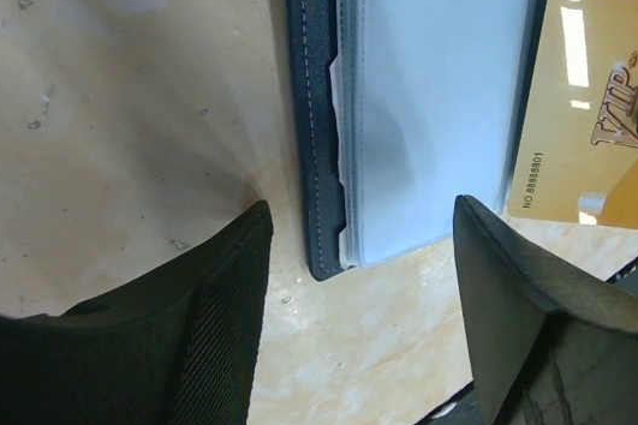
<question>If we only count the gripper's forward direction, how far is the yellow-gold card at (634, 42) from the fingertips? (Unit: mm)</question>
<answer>37 millimetres or so.</answer>
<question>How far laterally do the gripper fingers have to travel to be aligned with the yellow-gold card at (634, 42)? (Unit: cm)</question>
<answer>Looks like 7.8 centimetres right.</answer>
